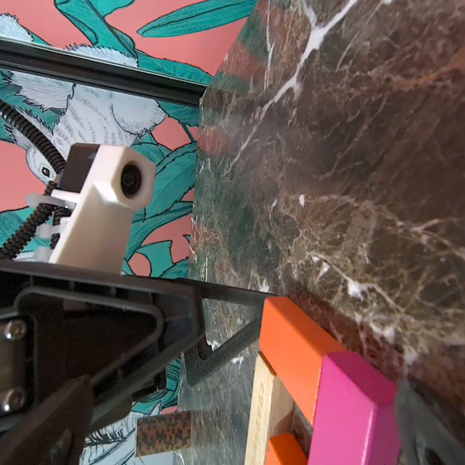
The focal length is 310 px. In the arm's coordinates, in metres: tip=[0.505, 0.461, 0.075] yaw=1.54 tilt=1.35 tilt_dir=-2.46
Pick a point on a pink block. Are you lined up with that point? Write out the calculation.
Pink block: at (354, 446)
Spot straight below the gripper: (351, 388)
Error right in the picture ≈ -0.003 m
Error up in the picture ≈ -0.016 m
Picture right, in the arm's axes = (cos(yaw), sin(yaw)) = (cos(1.54), sin(1.54)) = (0.031, 1.000)
Picture up, in the arm's axes = (-sin(yaw), cos(yaw)) = (-1.000, 0.031)
Move = error right × picture right + error up × picture up = -0.003 × (0.031, 1.000) + (-0.016) × (-1.000, 0.031) = (0.016, -0.003) m
Target = tip + move = (0.505, 0.461) + (0.016, -0.003) = (0.521, 0.458) m
Length of the move = √(0.016² + (-0.003)²) = 0.016 m
Lined up (within 0.02 m)? 0.016 < 0.02, so yes
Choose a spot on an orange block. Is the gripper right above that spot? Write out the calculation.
Orange block: at (296, 343)
Spot straight below the gripper: (351, 388)
Error right in the picture ≈ -0.036 m
Error up in the picture ≈ 0.013 m
Picture right, in the arm's axes = (cos(yaw), sin(yaw)) = (cos(1.54), sin(1.54)) = (0.031, 1.000)
Picture up, in the arm's axes = (-sin(yaw), cos(yaw)) = (-1.000, 0.031)
Move = error right × picture right + error up × picture up = -0.036 × (0.031, 1.000) + 0.013 × (-1.000, 0.031) = (-0.014, -0.036) m
Target = tip + move = (0.505, 0.461) + (-0.014, -0.036) = (0.491, 0.425) m
Length of the move = √((-0.014)² + (-0.036)²) = 0.039 m
Lined up (within 0.02 m)? 0.039 ≥ 0.02, so no
